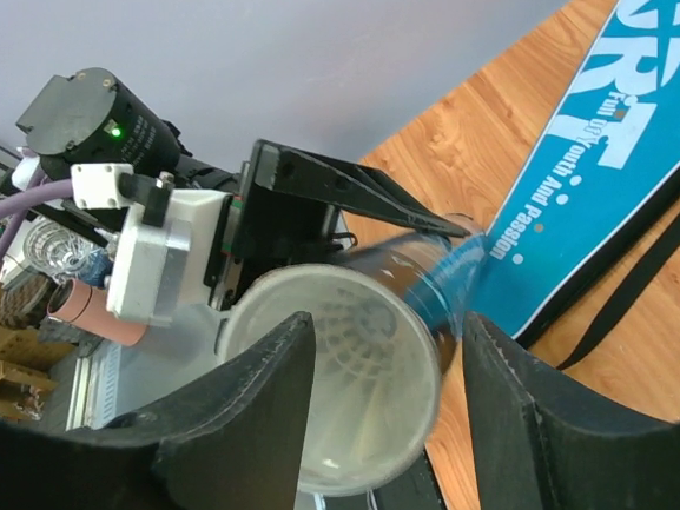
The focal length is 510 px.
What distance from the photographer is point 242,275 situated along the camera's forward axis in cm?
27.4

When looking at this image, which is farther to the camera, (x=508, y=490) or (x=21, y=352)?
(x=21, y=352)

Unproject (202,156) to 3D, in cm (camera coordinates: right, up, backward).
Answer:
(-19.9, 14.5, -76.4)

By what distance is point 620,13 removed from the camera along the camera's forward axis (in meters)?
0.559

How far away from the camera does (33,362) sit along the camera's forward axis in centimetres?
288.1

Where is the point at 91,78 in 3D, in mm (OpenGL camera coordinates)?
(-131, 94, -283)

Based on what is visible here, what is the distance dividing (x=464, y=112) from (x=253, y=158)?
0.488 metres

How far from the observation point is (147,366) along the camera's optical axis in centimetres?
81.7

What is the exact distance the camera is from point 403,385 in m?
0.166

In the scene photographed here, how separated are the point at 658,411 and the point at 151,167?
1.290ft

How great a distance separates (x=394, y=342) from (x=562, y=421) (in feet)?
0.342

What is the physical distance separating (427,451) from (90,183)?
37.1cm

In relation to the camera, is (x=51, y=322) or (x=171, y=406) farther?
(x=51, y=322)

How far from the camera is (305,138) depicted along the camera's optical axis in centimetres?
77.7

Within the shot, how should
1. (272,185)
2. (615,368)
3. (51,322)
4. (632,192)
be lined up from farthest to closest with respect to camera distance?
(51,322), (632,192), (615,368), (272,185)

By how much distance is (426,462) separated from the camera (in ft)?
1.514

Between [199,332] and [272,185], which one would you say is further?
[199,332]

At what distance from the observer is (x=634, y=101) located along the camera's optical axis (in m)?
0.493

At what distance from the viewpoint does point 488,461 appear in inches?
4.08

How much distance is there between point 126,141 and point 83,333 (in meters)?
0.748

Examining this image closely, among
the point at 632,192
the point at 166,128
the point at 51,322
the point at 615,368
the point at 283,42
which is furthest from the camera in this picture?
the point at 51,322

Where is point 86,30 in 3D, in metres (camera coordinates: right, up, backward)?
(-0.295, 0.265, -0.626)

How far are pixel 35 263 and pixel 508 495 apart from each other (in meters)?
1.001
